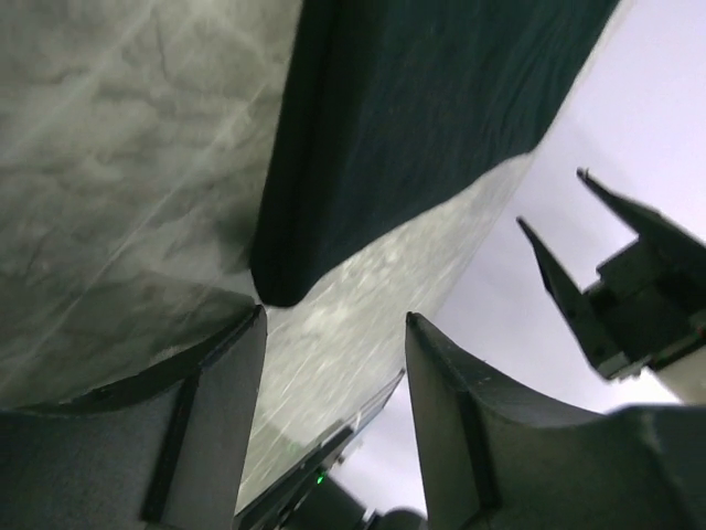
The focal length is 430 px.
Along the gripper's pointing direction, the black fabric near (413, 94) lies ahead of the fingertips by 4 cm.
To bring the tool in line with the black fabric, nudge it right.
